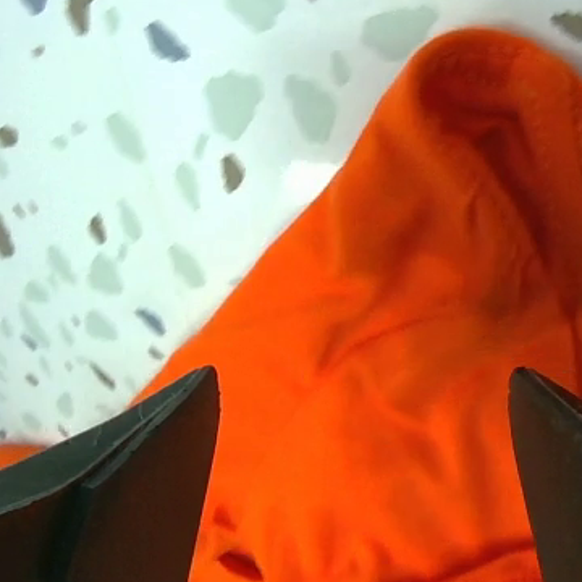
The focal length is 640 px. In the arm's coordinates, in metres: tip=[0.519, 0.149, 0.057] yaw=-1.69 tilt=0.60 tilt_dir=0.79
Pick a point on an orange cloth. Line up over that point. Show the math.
Orange cloth: pixel (490, 238)
Where the gripper would land: (432, 305)
Offset right in the picture ≈ 0.015 m
Offset up in the picture ≈ 0.025 m
Picture right, in the arm's axes = (cos(yaw), sin(yaw)) = (cos(-1.69), sin(-1.69)) = (-0.119, -0.993)
Picture up, in the arm's axes = (-sin(yaw), cos(yaw)) = (0.993, -0.119)
Move = offset right × picture right + offset up × picture up = 0.015 × (-0.119, -0.993) + 0.025 × (0.993, -0.119) = (0.023, -0.018) m
Target = tip + move = (0.519, 0.149) + (0.023, -0.018) = (0.542, 0.131) m
Distance to move = √(0.023² + (-0.018)²) = 0.029 m
Lined up before the move (within 0.02 m)? 0.029 ≥ 0.02, so no
